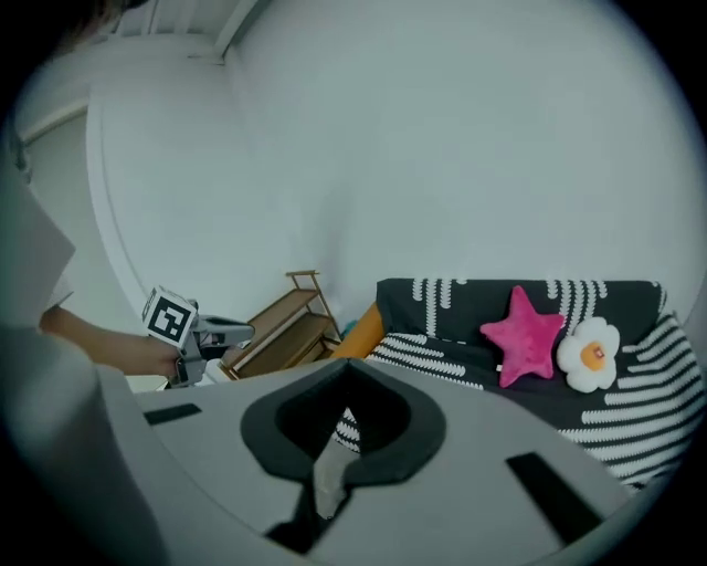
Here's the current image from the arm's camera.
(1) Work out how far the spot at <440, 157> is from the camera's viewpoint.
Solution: 49.5cm
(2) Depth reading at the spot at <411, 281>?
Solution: 80.9cm
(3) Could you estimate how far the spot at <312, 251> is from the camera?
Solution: 114.0cm
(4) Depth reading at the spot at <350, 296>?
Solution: 115.6cm
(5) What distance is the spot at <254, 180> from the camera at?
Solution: 98.9cm
